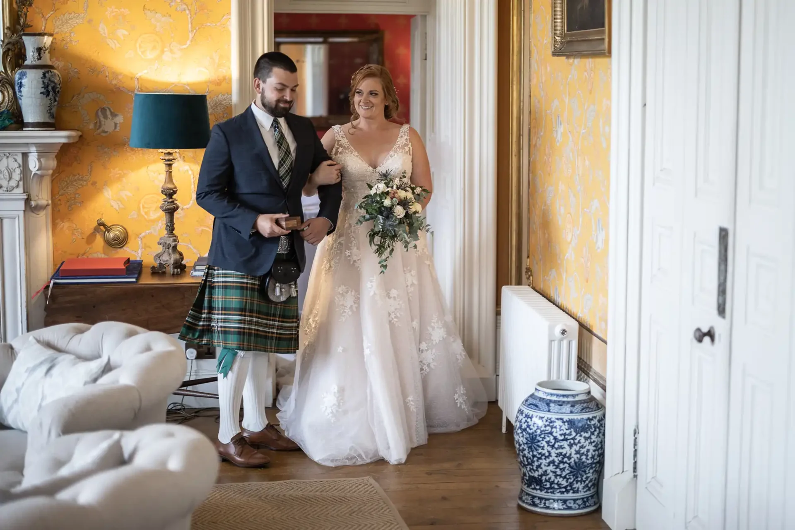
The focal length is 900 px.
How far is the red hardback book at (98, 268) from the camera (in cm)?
443.4
